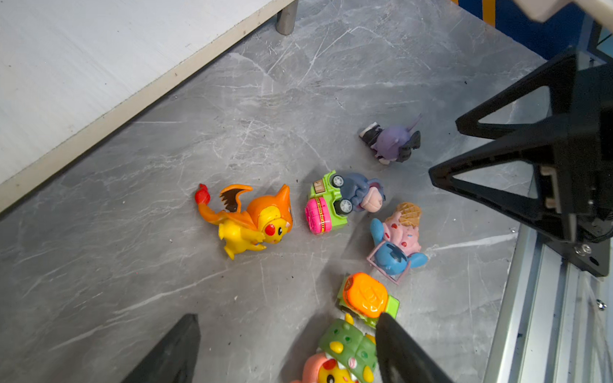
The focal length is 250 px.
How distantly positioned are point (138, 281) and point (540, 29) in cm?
72.5

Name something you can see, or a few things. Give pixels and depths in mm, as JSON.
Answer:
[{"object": "orange-topped green car", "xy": [366, 295], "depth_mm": 185}, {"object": "green-pink car", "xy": [326, 203], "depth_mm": 217}, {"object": "pink-yellow toy", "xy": [333, 374], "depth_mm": 162}, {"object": "orange dragon", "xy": [249, 219], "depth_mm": 187}, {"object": "grey donkey", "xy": [363, 191], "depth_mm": 226}]

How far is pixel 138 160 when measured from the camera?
0.710 ft

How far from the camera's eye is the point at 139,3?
0.662 ft

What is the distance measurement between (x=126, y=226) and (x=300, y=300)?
0.510 ft

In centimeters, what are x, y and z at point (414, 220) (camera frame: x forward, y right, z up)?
(23.2, 9.7, -2.5)

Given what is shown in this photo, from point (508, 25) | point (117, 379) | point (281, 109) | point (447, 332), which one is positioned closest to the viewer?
point (117, 379)

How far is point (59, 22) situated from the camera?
0.176 metres

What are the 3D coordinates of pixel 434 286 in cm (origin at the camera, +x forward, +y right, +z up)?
(24.0, 11.8, -8.3)

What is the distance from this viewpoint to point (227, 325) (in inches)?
7.36

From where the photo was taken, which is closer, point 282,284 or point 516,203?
point 516,203

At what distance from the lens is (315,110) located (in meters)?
0.287

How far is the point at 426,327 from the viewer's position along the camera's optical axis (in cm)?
22.4

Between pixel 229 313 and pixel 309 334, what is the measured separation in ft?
0.214

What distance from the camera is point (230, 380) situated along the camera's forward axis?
0.574 ft

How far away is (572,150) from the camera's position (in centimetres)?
12.7

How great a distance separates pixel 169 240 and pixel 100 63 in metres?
0.137

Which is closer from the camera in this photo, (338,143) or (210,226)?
(210,226)
